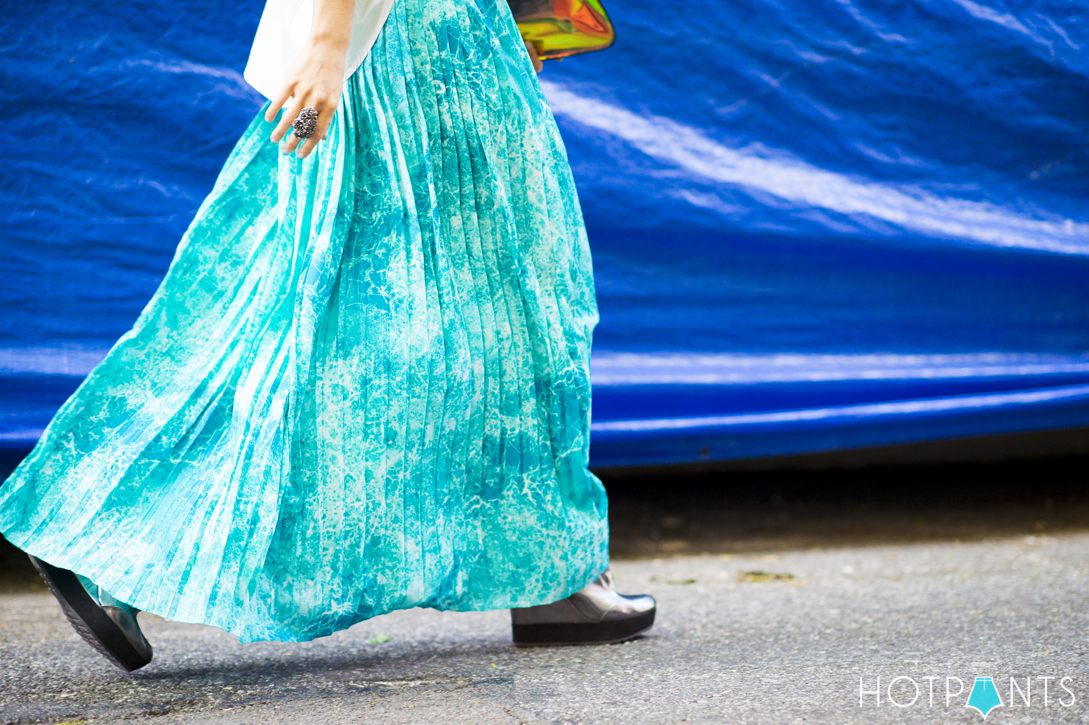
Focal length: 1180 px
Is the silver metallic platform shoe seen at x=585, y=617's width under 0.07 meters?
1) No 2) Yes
1) No
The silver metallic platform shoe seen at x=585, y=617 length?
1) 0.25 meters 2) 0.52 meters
1) 0.25 meters
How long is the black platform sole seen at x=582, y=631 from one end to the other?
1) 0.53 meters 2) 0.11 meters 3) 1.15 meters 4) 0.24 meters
4) 0.24 meters
